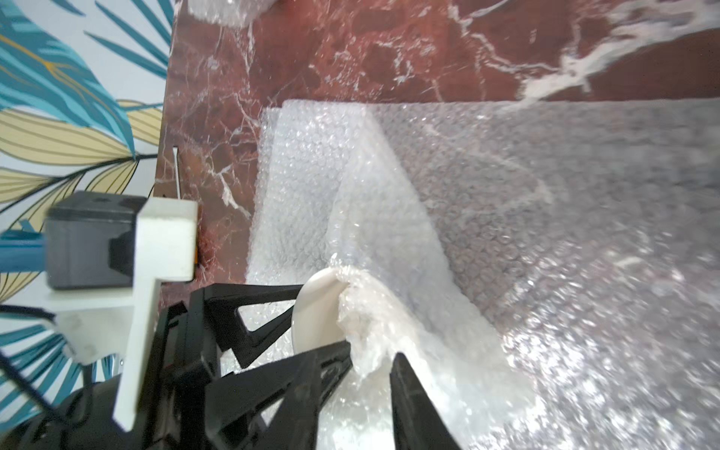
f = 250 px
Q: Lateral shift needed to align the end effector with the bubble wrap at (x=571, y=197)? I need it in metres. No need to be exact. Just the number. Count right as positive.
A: +0.14
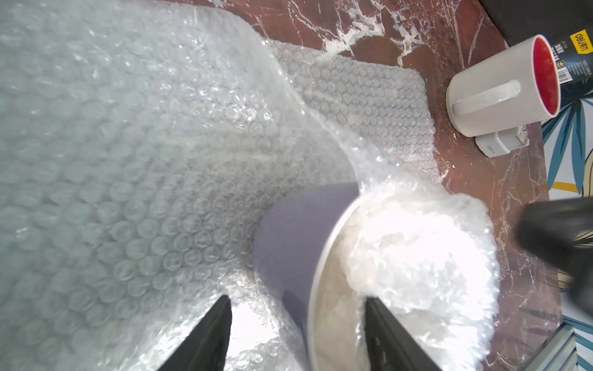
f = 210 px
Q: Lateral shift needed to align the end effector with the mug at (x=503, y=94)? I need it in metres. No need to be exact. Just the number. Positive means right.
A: +0.21
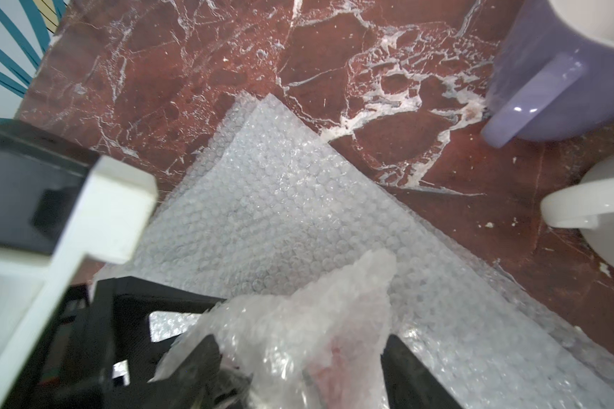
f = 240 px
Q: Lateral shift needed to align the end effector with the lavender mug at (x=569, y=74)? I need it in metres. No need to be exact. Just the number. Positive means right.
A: +0.13
